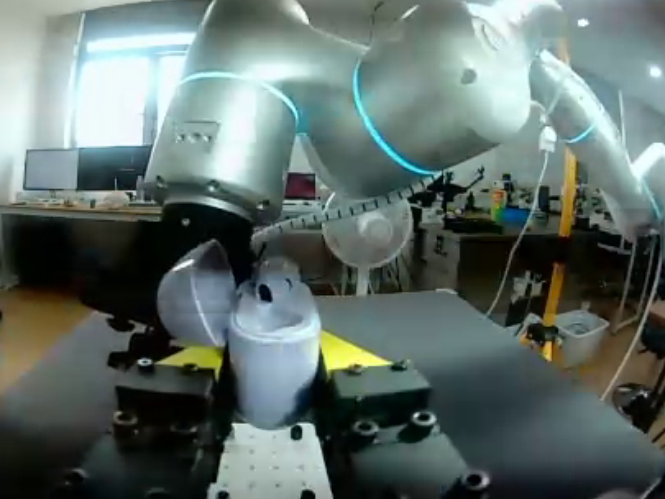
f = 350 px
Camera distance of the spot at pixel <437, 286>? 170.7 centimeters.
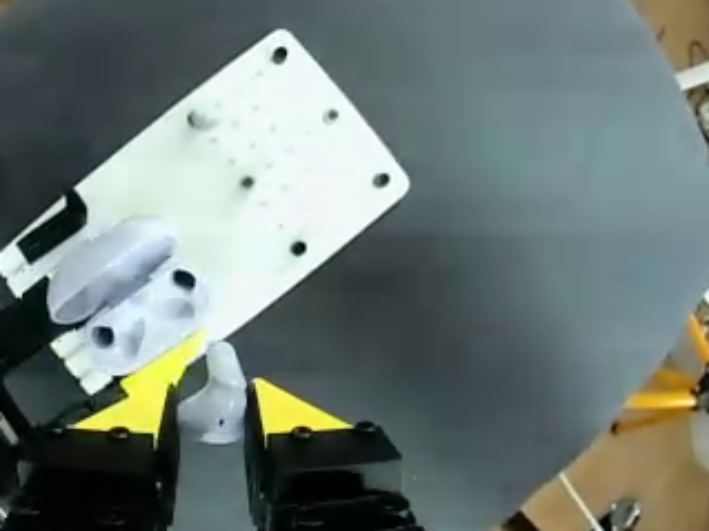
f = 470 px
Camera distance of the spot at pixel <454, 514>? 40.5 centimeters.
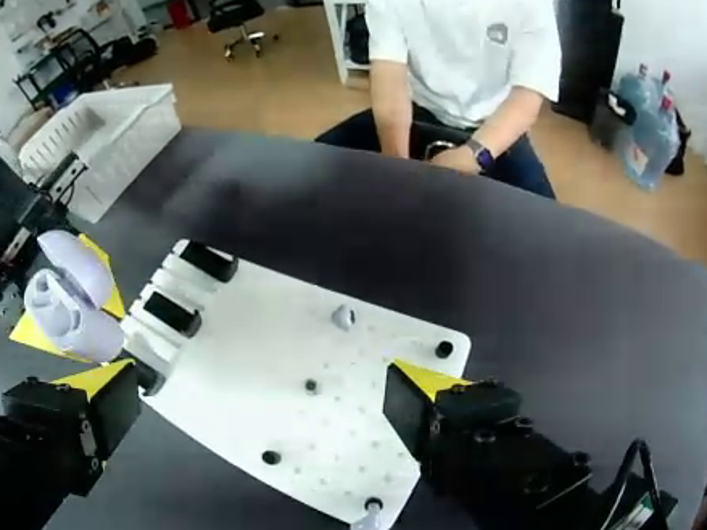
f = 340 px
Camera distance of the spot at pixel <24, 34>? 163.4 centimeters.
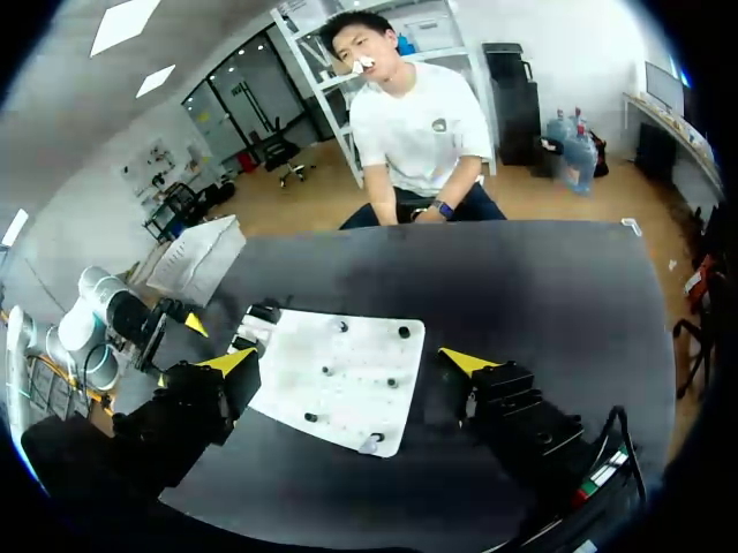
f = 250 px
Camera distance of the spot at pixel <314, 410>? 24.3 centimeters.
